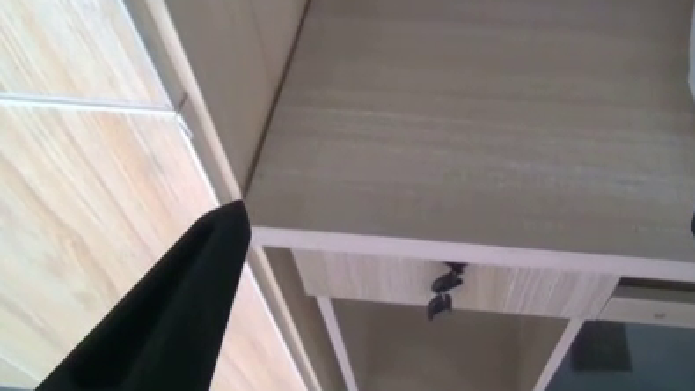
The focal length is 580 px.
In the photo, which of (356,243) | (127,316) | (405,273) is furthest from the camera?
(405,273)

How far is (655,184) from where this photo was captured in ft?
1.538

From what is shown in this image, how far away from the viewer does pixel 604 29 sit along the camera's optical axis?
23.36 inches

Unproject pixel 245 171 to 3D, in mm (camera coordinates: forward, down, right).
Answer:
(504, -18, -83)

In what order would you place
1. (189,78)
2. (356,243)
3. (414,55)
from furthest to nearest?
(414,55) → (356,243) → (189,78)

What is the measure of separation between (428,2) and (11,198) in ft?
1.425

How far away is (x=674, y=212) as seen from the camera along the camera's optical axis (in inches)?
17.70

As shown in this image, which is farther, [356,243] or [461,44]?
[461,44]

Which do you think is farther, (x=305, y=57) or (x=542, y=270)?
(x=305, y=57)

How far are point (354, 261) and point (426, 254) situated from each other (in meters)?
0.079

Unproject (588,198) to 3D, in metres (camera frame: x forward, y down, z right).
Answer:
(0.465, 0.002, 0.198)

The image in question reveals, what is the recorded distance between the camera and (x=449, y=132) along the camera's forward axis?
1.702 feet

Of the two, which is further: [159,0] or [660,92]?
[660,92]

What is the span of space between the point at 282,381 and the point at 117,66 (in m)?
0.559

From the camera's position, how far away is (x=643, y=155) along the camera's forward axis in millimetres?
489

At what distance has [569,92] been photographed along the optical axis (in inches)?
21.27

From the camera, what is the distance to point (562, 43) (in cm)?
58.3

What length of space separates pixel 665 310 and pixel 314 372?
0.481 meters

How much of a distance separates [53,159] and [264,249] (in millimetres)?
180

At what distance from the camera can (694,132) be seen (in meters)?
0.501

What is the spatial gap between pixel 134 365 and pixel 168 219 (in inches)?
17.17

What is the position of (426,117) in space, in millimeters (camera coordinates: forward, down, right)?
(533, -69, 72)

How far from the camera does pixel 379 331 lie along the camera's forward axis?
3.418 feet
